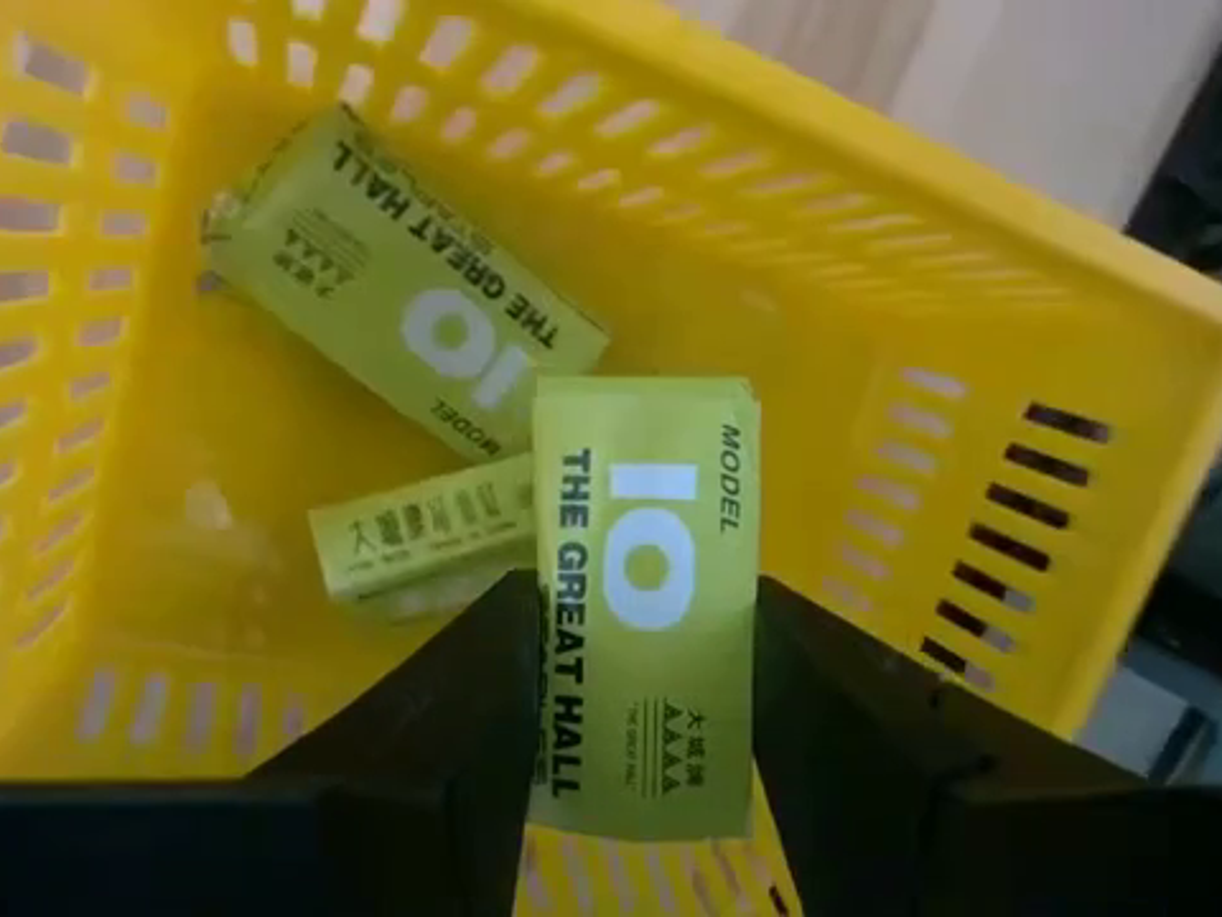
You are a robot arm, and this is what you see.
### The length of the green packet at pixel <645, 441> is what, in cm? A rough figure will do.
5

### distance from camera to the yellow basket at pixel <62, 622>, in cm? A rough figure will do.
12

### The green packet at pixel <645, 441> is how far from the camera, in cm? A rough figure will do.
10

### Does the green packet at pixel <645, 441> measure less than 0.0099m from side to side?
No

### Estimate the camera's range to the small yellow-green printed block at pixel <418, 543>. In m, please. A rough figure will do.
0.12

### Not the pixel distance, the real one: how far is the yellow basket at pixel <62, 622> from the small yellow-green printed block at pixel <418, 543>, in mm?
52

